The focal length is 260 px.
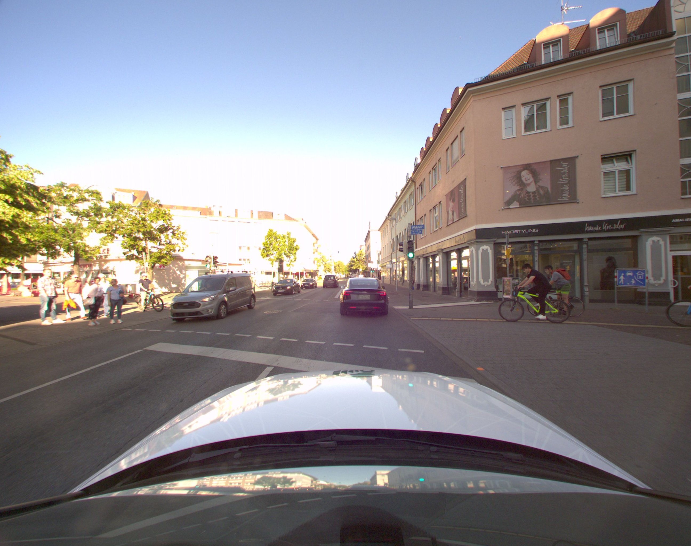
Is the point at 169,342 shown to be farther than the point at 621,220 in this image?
No

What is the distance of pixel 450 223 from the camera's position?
16.8 metres

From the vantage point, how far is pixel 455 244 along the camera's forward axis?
638 inches

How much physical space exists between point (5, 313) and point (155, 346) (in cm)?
1661

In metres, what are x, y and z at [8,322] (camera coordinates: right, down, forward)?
(-13.47, 2.01, 10.20)

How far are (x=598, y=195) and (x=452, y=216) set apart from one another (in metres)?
6.76

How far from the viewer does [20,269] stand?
10001 mm

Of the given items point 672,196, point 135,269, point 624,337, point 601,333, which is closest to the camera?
point 624,337

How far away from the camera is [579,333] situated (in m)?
6.16

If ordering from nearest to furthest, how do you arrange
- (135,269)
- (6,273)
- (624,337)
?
1. (624,337)
2. (6,273)
3. (135,269)

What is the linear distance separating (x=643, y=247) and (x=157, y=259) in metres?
29.3

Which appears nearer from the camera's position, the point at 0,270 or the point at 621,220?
the point at 0,270

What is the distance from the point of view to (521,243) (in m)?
13.0

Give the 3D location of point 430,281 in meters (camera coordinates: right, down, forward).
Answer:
(7.27, 0.91, 23.43)

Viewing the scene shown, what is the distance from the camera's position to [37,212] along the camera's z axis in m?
9.42

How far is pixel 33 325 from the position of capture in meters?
9.45

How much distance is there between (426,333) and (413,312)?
397 centimetres

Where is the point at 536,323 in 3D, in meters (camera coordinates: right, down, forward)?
(5.42, 1.49, 7.54)

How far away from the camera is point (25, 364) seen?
5.36 m

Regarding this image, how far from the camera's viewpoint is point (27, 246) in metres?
8.93

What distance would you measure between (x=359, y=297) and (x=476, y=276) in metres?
7.78

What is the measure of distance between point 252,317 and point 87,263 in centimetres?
3203

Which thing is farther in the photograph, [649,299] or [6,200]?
[649,299]
